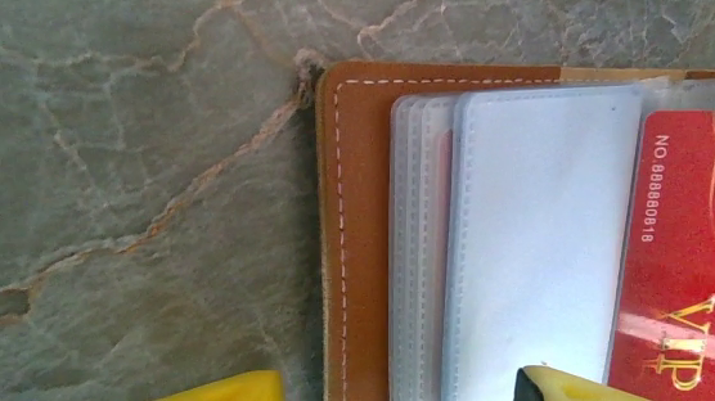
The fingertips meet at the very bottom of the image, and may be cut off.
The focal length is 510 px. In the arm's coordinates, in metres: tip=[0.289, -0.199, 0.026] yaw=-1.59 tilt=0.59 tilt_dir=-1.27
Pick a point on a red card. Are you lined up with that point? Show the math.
Red card: pixel (701, 270)
Where the gripper would land: (391, 386)
Error right in the picture ≈ 0.084 m
Error up in the picture ≈ 0.008 m
Picture right, in the arm's axes = (cos(yaw), sin(yaw)) = (cos(-1.59), sin(-1.59)) = (-0.019, -1.000)
Picture up, in the arm's axes = (-sin(yaw), cos(yaw)) = (1.000, -0.019)
Move = error right × picture right + error up × picture up = 0.084 × (-0.019, -1.000) + 0.008 × (1.000, -0.019) = (0.006, -0.084) m
Target = tip + move = (0.289, -0.199) + (0.006, -0.084) = (0.295, -0.283) m
Distance to move = √(0.006² + (-0.084)²) = 0.084 m
Lined up (within 0.02 m)? 0.084 ≥ 0.02, so no
